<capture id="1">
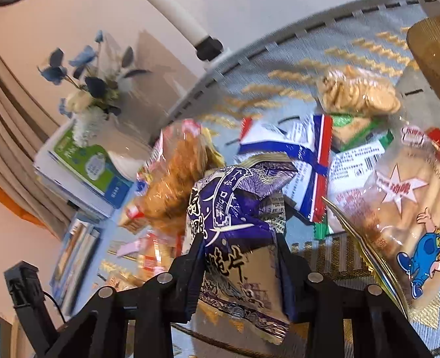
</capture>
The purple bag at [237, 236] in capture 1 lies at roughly 94 millimetres from the camera.
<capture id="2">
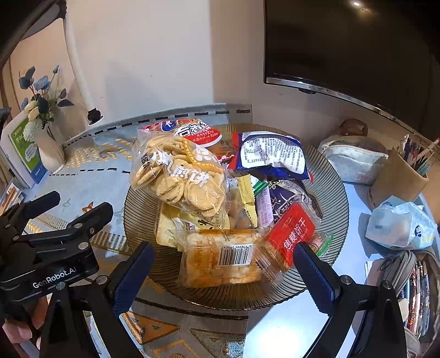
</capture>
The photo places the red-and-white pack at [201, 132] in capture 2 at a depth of 201 millimetres.
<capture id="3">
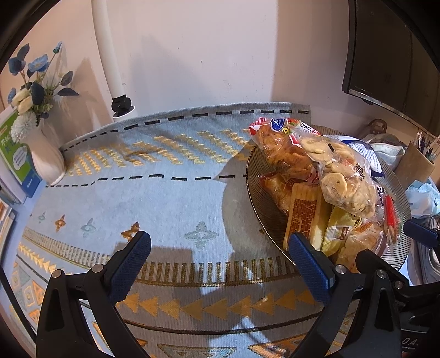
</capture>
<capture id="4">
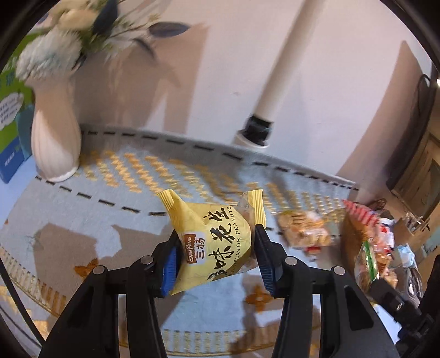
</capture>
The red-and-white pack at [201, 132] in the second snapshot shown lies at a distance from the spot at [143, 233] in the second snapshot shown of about 140 millimetres.
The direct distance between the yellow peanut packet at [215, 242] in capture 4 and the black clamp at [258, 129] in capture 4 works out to 157 millimetres.
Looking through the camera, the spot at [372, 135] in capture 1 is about 139 millimetres away.
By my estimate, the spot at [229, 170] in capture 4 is 225 millimetres from the camera.
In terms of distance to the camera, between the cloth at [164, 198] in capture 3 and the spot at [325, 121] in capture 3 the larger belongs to the spot at [325, 121] in capture 3.
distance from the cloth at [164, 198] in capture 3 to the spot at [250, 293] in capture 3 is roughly 183 millimetres
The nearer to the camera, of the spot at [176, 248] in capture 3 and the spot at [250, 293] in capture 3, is the spot at [250, 293] in capture 3.
